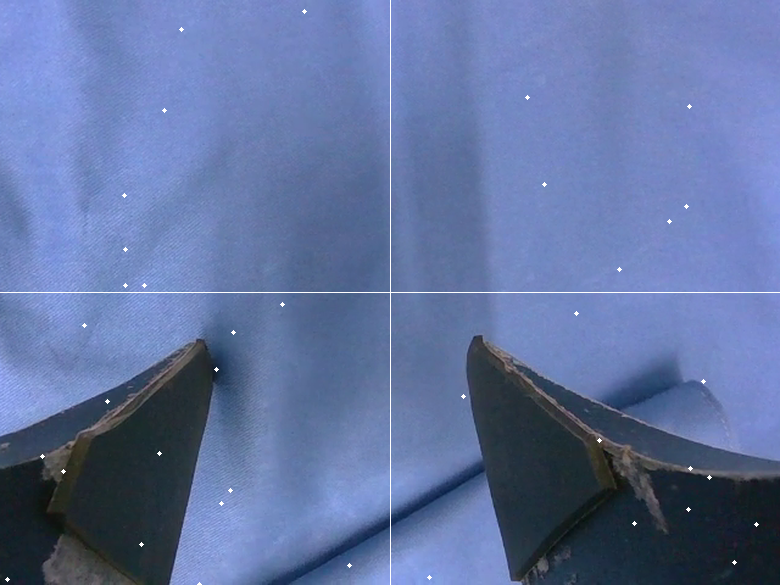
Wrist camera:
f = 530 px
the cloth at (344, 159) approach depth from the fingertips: 4.4 cm
